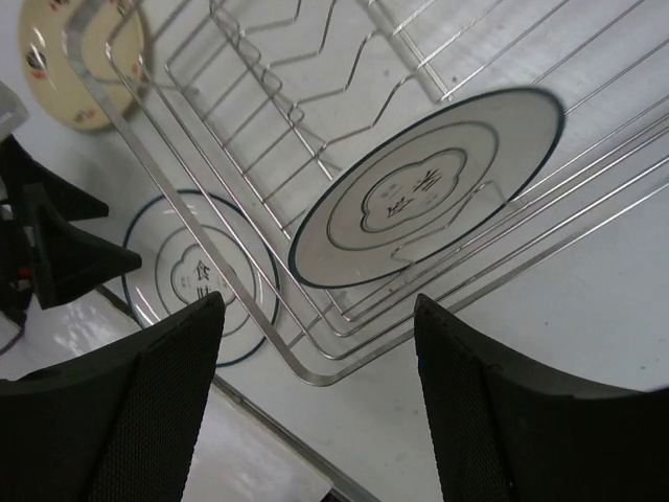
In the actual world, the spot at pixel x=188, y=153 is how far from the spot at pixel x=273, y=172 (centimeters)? The distance is about 9.1 cm.
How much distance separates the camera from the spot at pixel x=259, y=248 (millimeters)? 392 mm or so.
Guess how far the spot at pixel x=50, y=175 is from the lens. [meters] 0.363 m.
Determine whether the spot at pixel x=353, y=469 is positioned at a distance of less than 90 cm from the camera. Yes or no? Yes
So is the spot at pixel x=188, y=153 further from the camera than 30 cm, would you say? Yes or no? Yes
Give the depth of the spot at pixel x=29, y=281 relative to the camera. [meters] 0.321 m or so.
